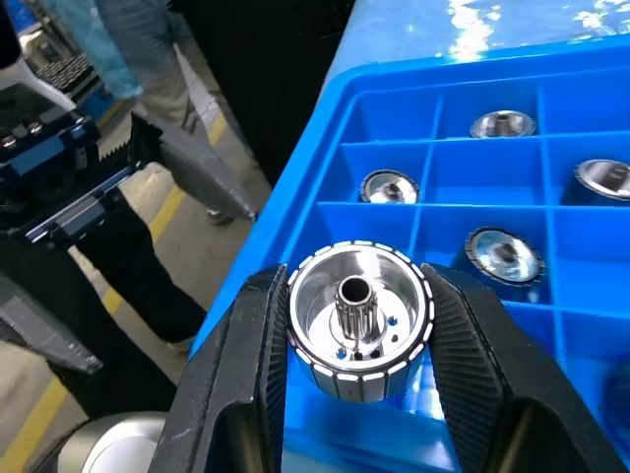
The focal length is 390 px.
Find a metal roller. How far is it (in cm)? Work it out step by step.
Pixel: (361, 309)
Endpoints: (359, 401), (362, 242)
Size in the image = √((362 − 359)² + (401 − 242)²) = 159 px
Physical size ≈ 3.7 cm
Depth = focal length × physical size ÷ size in the image = 390 × 3.7 ÷ 159 = 9.1 cm
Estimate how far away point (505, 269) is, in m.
0.162
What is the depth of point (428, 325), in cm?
8.4
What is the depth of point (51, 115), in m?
0.156
